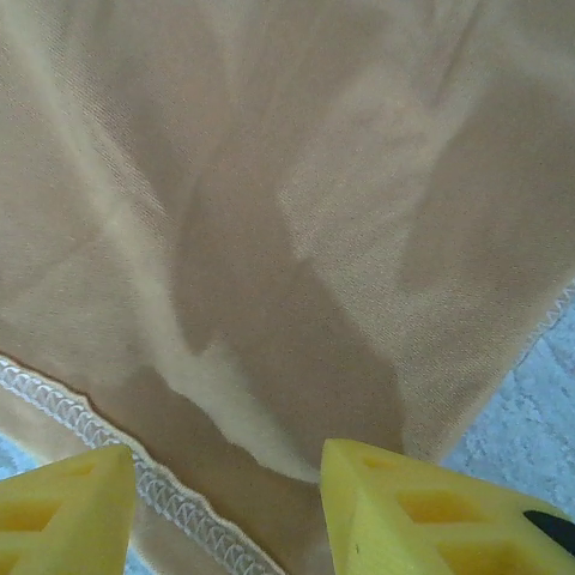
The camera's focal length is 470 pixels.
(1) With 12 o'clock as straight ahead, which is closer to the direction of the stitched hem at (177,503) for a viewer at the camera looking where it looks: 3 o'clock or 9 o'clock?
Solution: 9 o'clock
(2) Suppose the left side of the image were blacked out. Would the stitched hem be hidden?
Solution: yes
